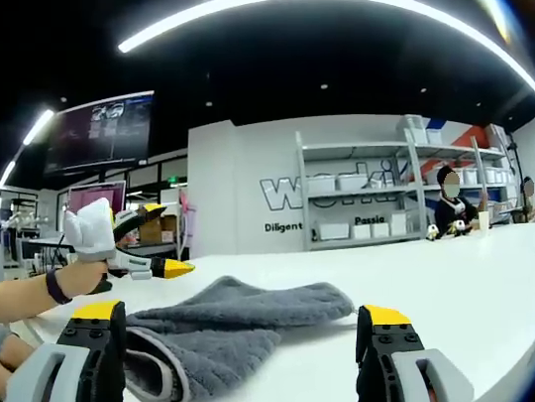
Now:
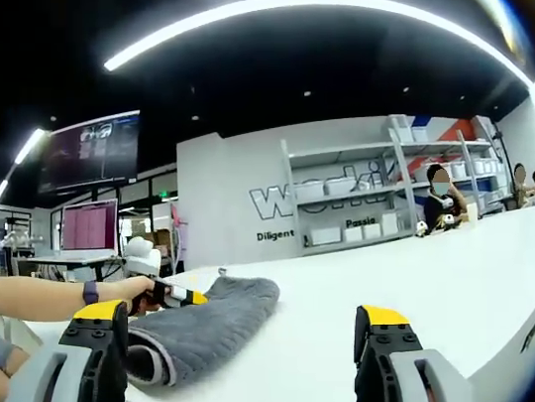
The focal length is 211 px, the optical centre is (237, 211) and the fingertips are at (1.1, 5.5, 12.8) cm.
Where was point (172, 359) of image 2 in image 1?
[185, 373]
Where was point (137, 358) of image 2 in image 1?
[142, 367]
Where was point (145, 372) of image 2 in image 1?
[151, 384]
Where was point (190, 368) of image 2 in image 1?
[206, 383]
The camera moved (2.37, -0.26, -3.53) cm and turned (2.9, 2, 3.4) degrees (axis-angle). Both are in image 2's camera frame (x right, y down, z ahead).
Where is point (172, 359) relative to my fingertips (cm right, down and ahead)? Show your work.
Match in image 1: (185, 373)
Lens distortion: too large to triangulate
Depth by eye ≈ 15.3 cm
Right of the camera ≈ -6.1 cm
Down from the camera ≈ 13.7 cm
From the fingertips = (right, down, depth) − fingertips = (-6.1, 13.7, 15.3) − (1.1, 5.5, 12.8) = (-7.2, 8.2, 2.5) cm
Is that point where the fingertips would close? no
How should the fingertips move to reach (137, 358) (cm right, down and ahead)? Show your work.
Match in image 1: (142, 367)
Lens distortion: significant, but it mostly cancels in the depth
With the camera's turn undone = (142, 367) rotated by (-2.9, -2, -3.4) degrees = (139, 393)
Parallax in y = 393 − 358 = 35 px
Pixels from centre = 393 − 211 = 182 px
Depth = (focal length × move down − pixels from centre × move ahead) ÷ parallax = (211 × (-0.26) − 182 × (-3.53)) ÷ 35 = (-54.86 − (-642.46)) ÷ 35 = 587.6 ÷ 35 = 16.8 cm
Right of the camera ≈ -10.9 cm
Down from the camera ≈ 16.0 cm
From the fingertips = (right, down, depth) − fingertips = (-10.9, 16.0, 16.8) − (1.1, 5.5, 12.8) = (-12.0, 10.5, 4.0) cm
Is that point where the fingertips would close? no
